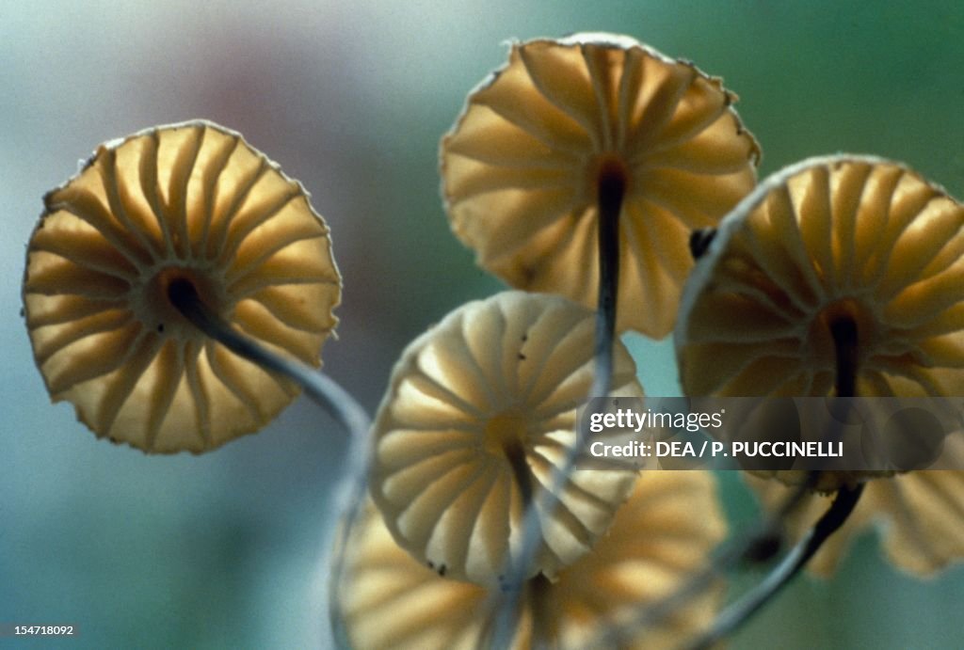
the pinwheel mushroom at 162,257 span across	0.5 in
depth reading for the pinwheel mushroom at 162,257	2.3 in
